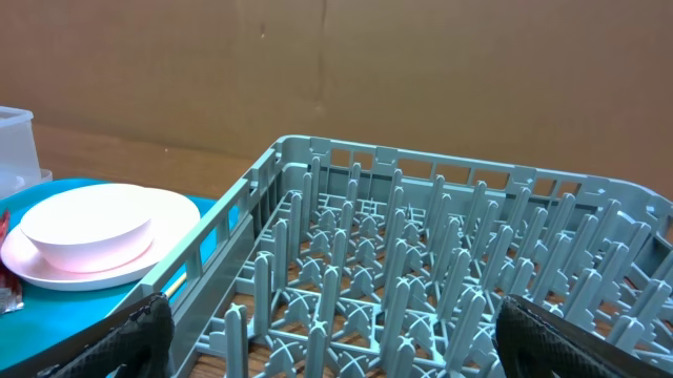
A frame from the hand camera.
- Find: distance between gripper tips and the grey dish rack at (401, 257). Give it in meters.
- 0.21 m.
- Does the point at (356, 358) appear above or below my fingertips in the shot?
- Below.
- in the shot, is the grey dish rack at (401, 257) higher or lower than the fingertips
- Higher.
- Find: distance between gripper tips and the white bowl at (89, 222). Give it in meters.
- 0.34 m.
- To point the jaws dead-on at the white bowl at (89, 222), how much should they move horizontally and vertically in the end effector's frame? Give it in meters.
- Left: 0.24 m / down: 0.10 m.
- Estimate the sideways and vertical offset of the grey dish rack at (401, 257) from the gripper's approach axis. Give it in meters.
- Right: 0.06 m / down: 0.10 m.
